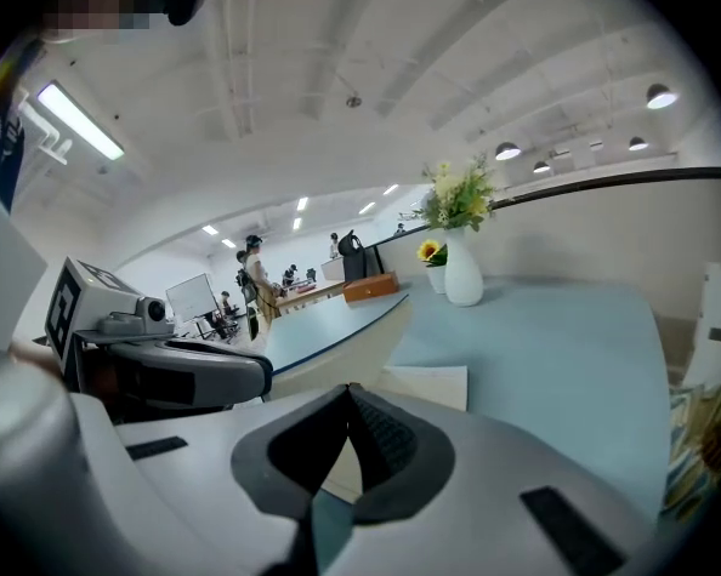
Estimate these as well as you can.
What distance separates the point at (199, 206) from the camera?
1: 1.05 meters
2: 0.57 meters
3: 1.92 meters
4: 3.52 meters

3

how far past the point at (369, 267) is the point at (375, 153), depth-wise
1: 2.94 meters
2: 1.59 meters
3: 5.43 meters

2

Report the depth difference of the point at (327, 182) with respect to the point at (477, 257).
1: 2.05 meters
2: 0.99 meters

1

